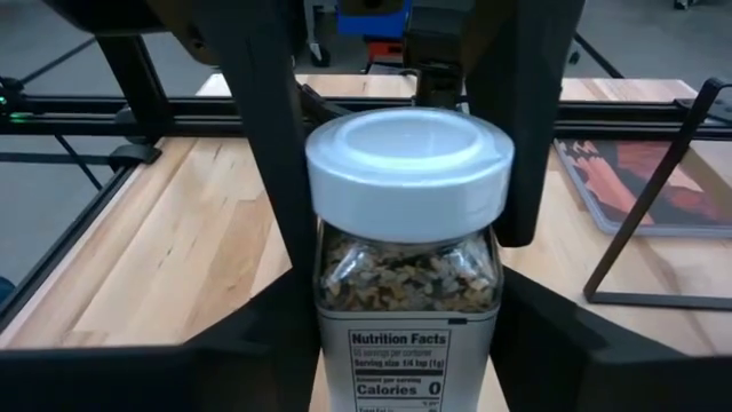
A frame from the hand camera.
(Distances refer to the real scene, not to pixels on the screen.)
<question>Please determine how far apart point (329, 251) and point (253, 118) are.</question>
<answer>Straight line: 0.032 m.</answer>
<question>Which is the more faraway one, point (480, 136) or point (709, 57)?</question>
<answer>Probably point (709, 57).</answer>
<question>depth of point (14, 190)</question>
<answer>Roughly 1.557 m from the viewpoint.</answer>
<question>Point (253, 118) is it farther from camera than point (360, 103)?</question>
<answer>No.</answer>
<question>How far does point (329, 251) lie from the point of view of this shot?</question>
<answer>It's roughly 0.081 m from the lens.</answer>
<question>How far is point (420, 144) from me, looking through this camera?</question>
<answer>0.076 m, roughly.</answer>
